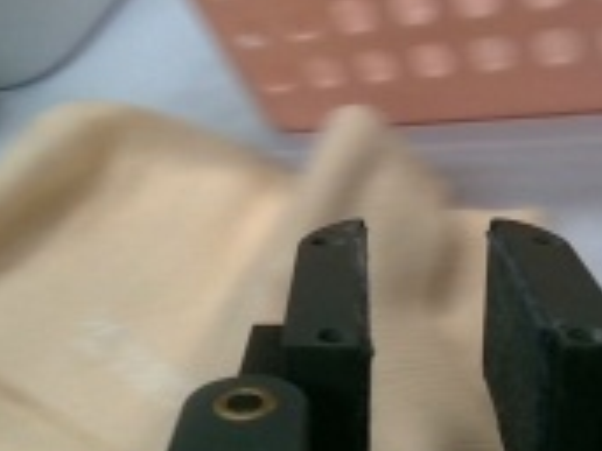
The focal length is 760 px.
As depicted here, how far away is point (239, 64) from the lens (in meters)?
0.21

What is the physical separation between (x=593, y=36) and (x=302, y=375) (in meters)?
0.12

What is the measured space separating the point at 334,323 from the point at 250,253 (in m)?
0.10

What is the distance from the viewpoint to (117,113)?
8.09 inches

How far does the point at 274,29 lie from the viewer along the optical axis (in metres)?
0.20

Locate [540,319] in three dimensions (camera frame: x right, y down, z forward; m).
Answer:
(0.025, 0.010, 0.077)

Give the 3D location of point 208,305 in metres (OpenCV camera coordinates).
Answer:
(-0.021, 0.019, 0.177)

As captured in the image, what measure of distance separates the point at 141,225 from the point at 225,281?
0.104 feet

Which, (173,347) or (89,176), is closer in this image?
(173,347)

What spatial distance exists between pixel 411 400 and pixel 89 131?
118 mm

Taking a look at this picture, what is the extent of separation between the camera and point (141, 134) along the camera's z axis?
0.21 metres

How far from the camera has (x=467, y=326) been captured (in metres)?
0.15

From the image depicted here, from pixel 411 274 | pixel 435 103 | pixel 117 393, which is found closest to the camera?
pixel 411 274

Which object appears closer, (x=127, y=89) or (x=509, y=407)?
(x=509, y=407)

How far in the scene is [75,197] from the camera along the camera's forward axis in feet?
0.67

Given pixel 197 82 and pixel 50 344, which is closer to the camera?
pixel 50 344

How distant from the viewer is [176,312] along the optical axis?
17.8 centimetres

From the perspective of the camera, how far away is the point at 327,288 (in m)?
0.09

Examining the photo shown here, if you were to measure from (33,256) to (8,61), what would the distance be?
13.7 cm

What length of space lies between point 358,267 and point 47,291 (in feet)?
0.41

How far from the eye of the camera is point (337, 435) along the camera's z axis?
3.02 inches

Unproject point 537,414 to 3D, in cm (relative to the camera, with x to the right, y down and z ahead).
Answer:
(2.4, 1.9, 7.5)

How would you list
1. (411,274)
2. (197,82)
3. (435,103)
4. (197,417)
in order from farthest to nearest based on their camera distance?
(197,82) > (435,103) > (411,274) > (197,417)
